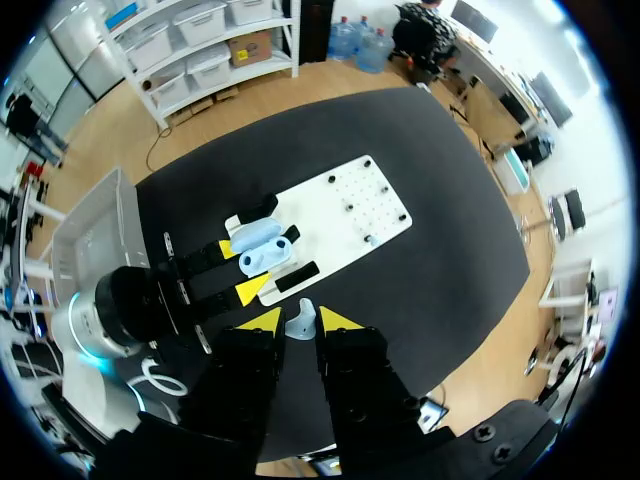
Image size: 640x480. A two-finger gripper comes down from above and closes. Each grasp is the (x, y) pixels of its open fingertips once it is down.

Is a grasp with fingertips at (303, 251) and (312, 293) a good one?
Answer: Yes

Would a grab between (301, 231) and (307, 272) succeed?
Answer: No

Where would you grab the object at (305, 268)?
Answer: [[290, 265], [303, 289]]

